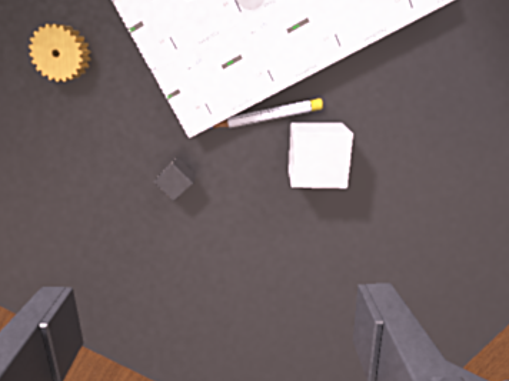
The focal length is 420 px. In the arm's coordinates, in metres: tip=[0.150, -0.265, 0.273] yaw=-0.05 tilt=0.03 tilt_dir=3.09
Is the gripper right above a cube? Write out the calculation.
Cube: at (175, 179)
Where the gripper would land: (246, 126)
Error right in the picture ~ -0.068 m
Error up in the picture ~ -0.043 m
Picture right, in the arm's axes = (cos(yaw), sin(yaw)) = (cos(-0.05), sin(-0.05)) = (0.999, -0.050)
Picture up, in the arm's axes = (-sin(yaw), cos(yaw)) = (0.050, 0.999)
Move = error right * picture right + error up * picture up = -0.068 * (0.999, -0.050) + (-0.043) * (0.050, 0.999) = (-0.070, -0.040) m
Goal = tip + move = (0.150, -0.265) + (-0.070, -0.040) = (0.080, -0.305) m
Length of the move = sqrt((-0.070)**2 + (-0.040)**2) = 0.081 m
Lined up (within 0.02 m)? 0.081 >= 0.02, so no
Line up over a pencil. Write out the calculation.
Pencil: at (270, 113)
Where the gripper would land: (246, 126)
Error right in the picture ~ 0.023 m
Error up in the picture ~ 0.013 m
Picture right, in the arm's axes = (cos(yaw), sin(yaw)) = (cos(-0.05), sin(-0.05)) = (0.999, -0.050)
Picture up, in the arm's axes = (-sin(yaw), cos(yaw)) = (0.050, 0.999)
Move = error right * picture right + error up * picture up = 0.023 * (0.999, -0.050) + 0.013 * (0.050, 0.999) = (0.024, 0.012) m
Goal = tip + move = (0.150, -0.265) + (0.024, 0.012) = (0.174, -0.253) m
Length of the move = sqrt(0.024**2 + 0.012**2) = 0.027 m
Lined up before the move (within 0.02 m)? 0.027 >= 0.02, so no
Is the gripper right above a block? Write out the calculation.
Block: at (319, 154)
Where the gripper would land: (246, 126)
Error right in the picture ~ 0.064 m
Error up in the picture ~ -0.017 m
Picture right, in the arm's axes = (cos(yaw), sin(yaw)) = (cos(-0.05), sin(-0.05)) = (0.999, -0.050)
Picture up, in the arm's axes = (-sin(yaw), cos(yaw)) = (0.050, 0.999)
Move = error right * picture right + error up * picture up = 0.064 * (0.999, -0.050) + (-0.017) * (0.050, 0.999) = (0.063, -0.020) m
Goal = tip + move = (0.150, -0.265) + (0.063, -0.020) = (0.213, -0.285) m
Length of the move = sqrt(0.063**2 + (-0.020)**2) = 0.066 m
Lined up (within 0.02 m)? 0.066 >= 0.02, so no
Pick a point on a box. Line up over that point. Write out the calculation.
Box: at (269, 39)
Where the gripper would land: (246, 126)
Error right in the picture ~ 0.021 m
Error up in the picture ~ 0.077 m
Picture right, in the arm's axes = (cos(yaw), sin(yaw)) = (cos(-0.05), sin(-0.05)) = (0.999, -0.050)
Picture up, in the arm's axes = (-sin(yaw), cos(yaw)) = (0.050, 0.999)
Move = error right * picture right + error up * picture up = 0.021 * (0.999, -0.050) + 0.077 * (0.050, 0.999) = (0.025, 0.076) m
Goal = tip + move = (0.150, -0.265) + (0.025, 0.076) = (0.175, -0.189) m
Length of the move = sqrt(0.025**2 + 0.076**2) = 0.080 m
Lined up before the move (within 0.02 m)? 0.080 >= 0.02, so no
